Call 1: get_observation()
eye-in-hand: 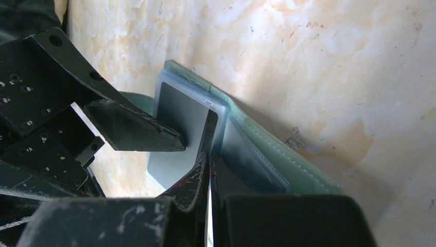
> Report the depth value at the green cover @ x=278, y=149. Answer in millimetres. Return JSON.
{"answer_mm": 115}
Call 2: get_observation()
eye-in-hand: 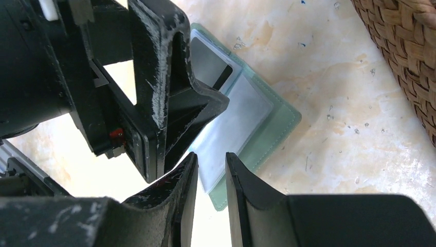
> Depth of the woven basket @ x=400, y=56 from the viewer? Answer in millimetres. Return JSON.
{"answer_mm": 118}
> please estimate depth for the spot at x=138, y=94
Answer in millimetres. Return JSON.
{"answer_mm": 98}
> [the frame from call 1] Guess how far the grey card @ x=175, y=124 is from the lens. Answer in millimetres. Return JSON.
{"answer_mm": 165}
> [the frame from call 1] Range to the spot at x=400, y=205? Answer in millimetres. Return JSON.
{"answer_mm": 84}
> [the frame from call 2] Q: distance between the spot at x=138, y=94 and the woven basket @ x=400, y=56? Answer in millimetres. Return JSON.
{"answer_mm": 137}
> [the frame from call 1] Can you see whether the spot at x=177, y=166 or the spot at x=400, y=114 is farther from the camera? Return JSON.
{"answer": "spot at x=177, y=166"}
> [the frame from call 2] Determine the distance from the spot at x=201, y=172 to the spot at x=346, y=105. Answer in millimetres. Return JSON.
{"answer_mm": 145}
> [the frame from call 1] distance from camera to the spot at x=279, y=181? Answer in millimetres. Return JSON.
{"answer_mm": 113}
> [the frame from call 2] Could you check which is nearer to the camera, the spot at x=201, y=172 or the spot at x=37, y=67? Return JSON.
{"answer": "spot at x=37, y=67"}
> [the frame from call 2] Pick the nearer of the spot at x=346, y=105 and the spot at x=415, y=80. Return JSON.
{"answer": "spot at x=415, y=80"}
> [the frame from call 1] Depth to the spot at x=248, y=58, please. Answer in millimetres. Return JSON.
{"answer_mm": 127}
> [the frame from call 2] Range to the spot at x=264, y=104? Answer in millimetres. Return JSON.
{"answer_mm": 185}
